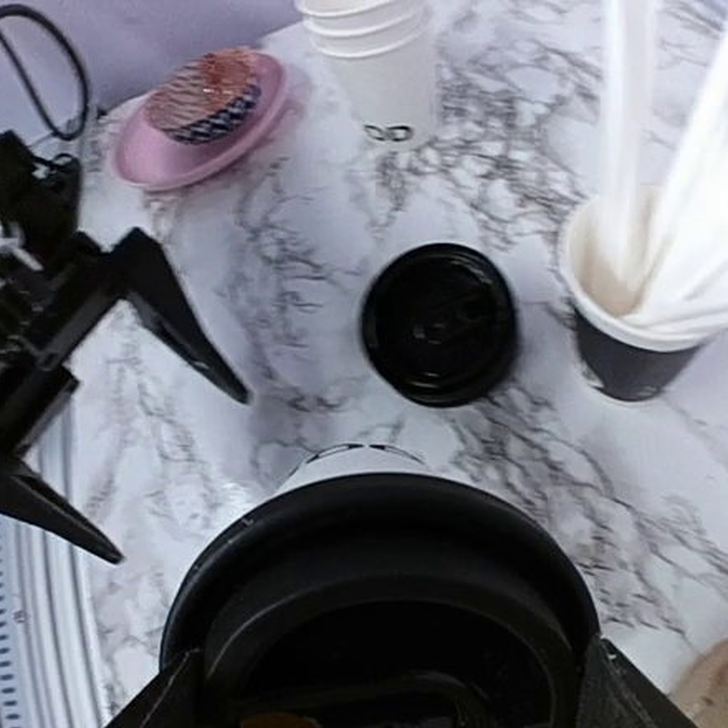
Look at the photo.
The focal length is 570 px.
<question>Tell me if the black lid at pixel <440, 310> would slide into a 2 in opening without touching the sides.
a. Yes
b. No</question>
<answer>b</answer>
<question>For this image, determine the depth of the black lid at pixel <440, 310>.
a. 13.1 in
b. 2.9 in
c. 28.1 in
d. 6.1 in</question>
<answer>a</answer>
